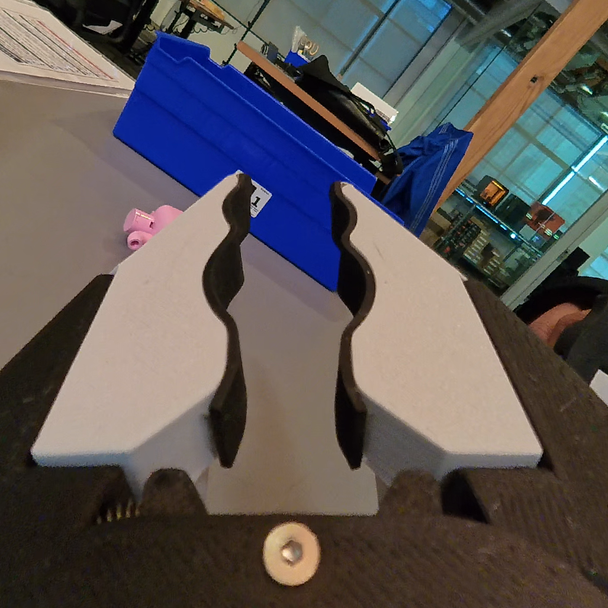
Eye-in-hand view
Camera distance of the spot at (238, 150)?
A. 41.9 cm B. 22.8 cm
Answer:
A
Give an estimate of the distance between the spot at (109, 100) and the spot at (13, 214).
A. 15.1 cm B. 30.1 cm C. 7.6 cm
Answer:
B
How far into the scene is the spot at (13, 214), counting from the camera?
A. 115.6 cm B. 25.2 cm C. 53.9 cm D. 247.6 cm
Answer:
B
What distance separates the spot at (274, 260) from the camera?
A. 45.3 cm B. 96.4 cm C. 66.1 cm D. 31.1 cm
Answer:
A
The spot at (430, 479) — depth?
A. 4.2 cm B. 9.9 cm C. 15.3 cm D. 6.5 cm
Answer:
D
How far from the camera would you say the spot at (195, 218) is?
A. 10.9 cm B. 5.8 cm C. 20.6 cm
Answer:
A
Give me the depth of the spot at (109, 100).
A. 49.0 cm B. 33.8 cm
Answer:
A
